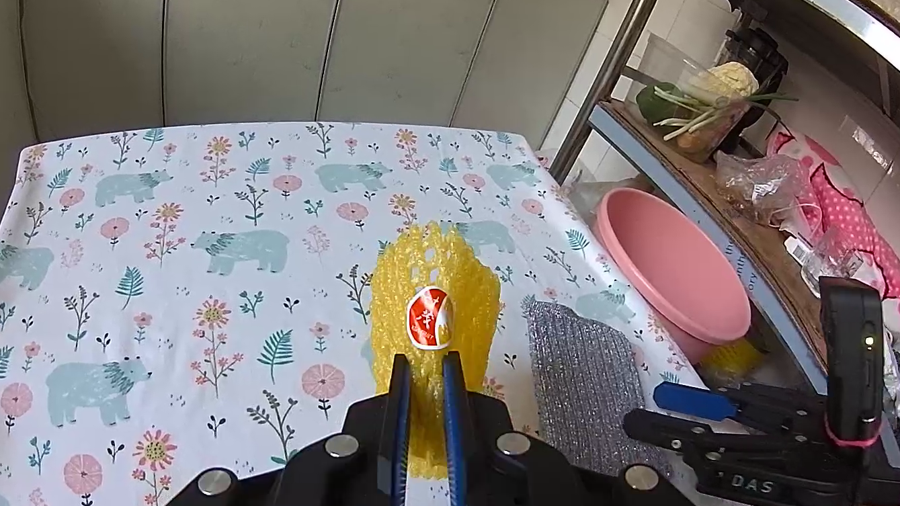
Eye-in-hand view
Teleop here, how wide is the red-and-white sticker located at (429, 310) so I can set the jaws?
13 millimeters
What's the end-to-end length of the red-and-white sticker located at (429, 310)?
19 millimeters
Can you measure the silver cloth located at (585, 374) to the pink bin located at (671, 262)?
331 millimeters
